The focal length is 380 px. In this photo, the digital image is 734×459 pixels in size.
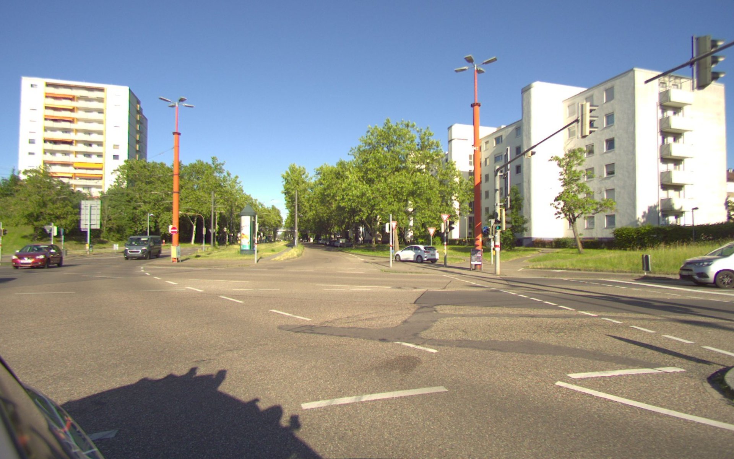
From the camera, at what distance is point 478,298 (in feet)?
36.1

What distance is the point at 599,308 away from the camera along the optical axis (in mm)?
8981

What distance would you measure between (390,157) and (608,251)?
25235mm

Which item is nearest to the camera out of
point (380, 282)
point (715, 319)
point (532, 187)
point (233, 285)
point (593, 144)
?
point (715, 319)

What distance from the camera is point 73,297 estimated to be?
11.4 metres

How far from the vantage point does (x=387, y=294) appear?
1227 cm

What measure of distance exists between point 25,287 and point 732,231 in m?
46.7

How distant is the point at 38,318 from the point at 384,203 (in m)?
43.0

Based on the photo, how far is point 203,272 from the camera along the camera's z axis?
2470 centimetres

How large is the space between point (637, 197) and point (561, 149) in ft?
40.0

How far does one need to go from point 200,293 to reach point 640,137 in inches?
1777

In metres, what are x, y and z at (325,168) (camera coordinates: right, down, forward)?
(-6.36, -10.25, 67.86)

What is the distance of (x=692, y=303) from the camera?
9.85 m

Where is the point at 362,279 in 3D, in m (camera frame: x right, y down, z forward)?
(0.05, 2.52, 19.51)

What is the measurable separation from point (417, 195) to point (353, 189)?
7972 mm

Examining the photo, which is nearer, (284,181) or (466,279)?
(466,279)

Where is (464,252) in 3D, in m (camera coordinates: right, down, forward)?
(13.67, 3.11, 50.67)

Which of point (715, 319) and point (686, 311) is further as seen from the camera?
point (686, 311)

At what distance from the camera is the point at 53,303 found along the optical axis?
10.0m

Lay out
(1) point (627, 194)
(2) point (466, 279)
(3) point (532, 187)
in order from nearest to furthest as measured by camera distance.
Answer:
(2) point (466, 279), (1) point (627, 194), (3) point (532, 187)

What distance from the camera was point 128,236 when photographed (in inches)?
3063

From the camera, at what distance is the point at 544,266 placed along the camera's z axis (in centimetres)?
2749

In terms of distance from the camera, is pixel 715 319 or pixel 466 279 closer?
pixel 715 319
